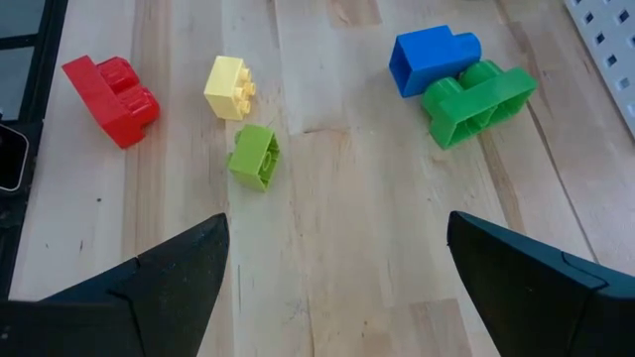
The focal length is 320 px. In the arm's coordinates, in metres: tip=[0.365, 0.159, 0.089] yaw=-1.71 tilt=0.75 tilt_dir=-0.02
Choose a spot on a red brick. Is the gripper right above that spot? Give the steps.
Red brick: at (110, 99)
Going straight down, the gripper lands at: (350, 266)
Offset right in the image: about -0.155 m
Offset up in the image: about 0.104 m
Image right, in the arm's axes = (cos(yaw), sin(yaw)) = (cos(-1.71), sin(-1.71)) = (-0.139, -0.990)
Image up, in the arm's axes = (-sin(yaw), cos(yaw)) = (0.990, -0.139)
Move = offset right * image right + offset up * image up = -0.155 * (-0.139, -0.990) + 0.104 * (0.990, -0.139) = (0.125, 0.139) m
Goal = tip + move = (0.365, 0.159) + (0.125, 0.139) = (0.490, 0.298) m
Length of the move = sqrt(0.125^2 + 0.139^2) = 0.187 m
Lined up (within 0.02 m)? 0.187 >= 0.02, so no
